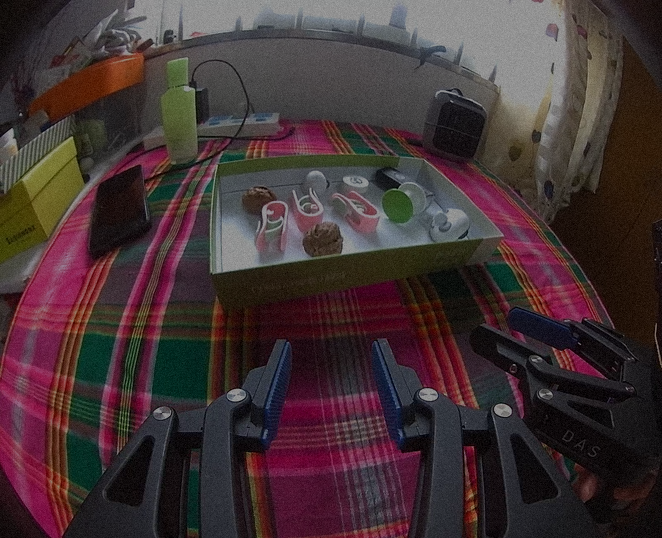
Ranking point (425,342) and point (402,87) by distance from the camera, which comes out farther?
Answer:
Point (402,87), I'd say.
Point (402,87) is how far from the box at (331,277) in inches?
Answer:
Best guess: 23.8 inches.
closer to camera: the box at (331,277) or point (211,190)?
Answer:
The box at (331,277).
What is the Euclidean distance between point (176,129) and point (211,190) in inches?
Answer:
roughly 5.2 inches
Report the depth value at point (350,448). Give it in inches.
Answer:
Depth: 4.3 inches.
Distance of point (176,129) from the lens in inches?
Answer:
9.7 inches or so.
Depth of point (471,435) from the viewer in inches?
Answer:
2.4 inches from the camera.
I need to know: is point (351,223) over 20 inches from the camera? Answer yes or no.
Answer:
no
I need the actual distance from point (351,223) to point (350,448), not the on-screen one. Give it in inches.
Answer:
Best guess: 6.9 inches.
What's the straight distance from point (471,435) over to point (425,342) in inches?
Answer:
About 3.8 inches apart.
